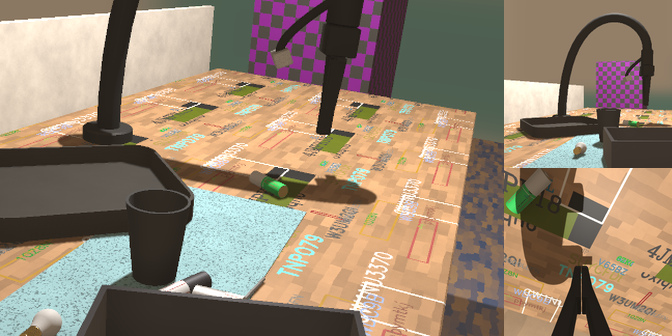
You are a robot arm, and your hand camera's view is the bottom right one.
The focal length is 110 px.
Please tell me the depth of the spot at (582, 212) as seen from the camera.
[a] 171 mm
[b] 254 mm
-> a
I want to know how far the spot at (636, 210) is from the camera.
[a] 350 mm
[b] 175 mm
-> b
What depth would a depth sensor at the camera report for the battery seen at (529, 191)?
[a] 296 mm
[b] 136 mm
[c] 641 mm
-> b
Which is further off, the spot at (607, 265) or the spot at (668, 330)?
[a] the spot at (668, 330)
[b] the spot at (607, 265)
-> a
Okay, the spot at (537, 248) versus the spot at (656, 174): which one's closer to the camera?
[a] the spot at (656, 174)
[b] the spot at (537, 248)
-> a
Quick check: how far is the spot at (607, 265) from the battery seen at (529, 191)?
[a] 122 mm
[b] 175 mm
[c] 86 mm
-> b
